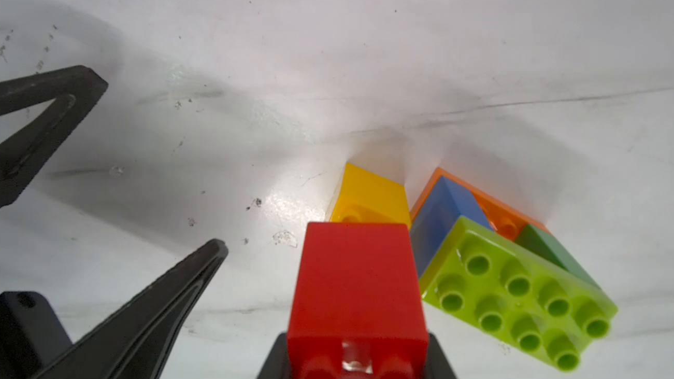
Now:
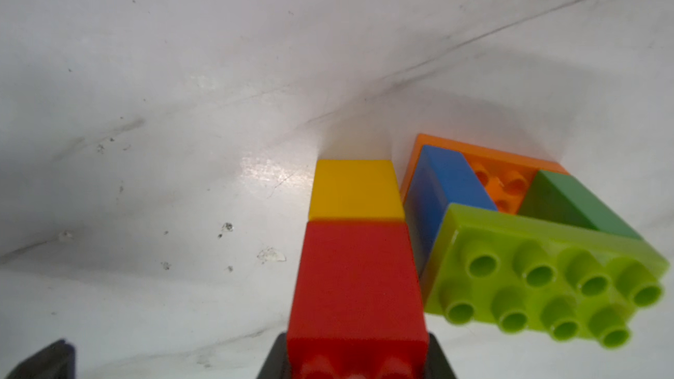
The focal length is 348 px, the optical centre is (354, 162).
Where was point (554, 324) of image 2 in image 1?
[521, 336]
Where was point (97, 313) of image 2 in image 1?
[112, 250]
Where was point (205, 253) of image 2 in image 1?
[229, 220]
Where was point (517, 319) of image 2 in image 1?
[494, 320]
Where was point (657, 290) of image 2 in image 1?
[605, 325]
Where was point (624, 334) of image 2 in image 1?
[575, 359]
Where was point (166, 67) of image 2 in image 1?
[255, 57]
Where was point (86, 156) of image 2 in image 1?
[163, 108]
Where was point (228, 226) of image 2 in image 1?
[257, 202]
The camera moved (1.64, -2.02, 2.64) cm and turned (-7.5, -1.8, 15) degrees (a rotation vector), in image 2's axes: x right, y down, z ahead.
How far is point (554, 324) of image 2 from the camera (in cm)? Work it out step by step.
Same point in image 1: (521, 336)
Lens distortion: small, but non-square pixels can throw off triangulation
Depth by eye ≈ 9.9 cm
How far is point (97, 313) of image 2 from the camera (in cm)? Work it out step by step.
Same point in image 1: (112, 250)
Lens distortion: small, but non-square pixels can throw off triangulation
Depth by eye ≈ 17.9 cm
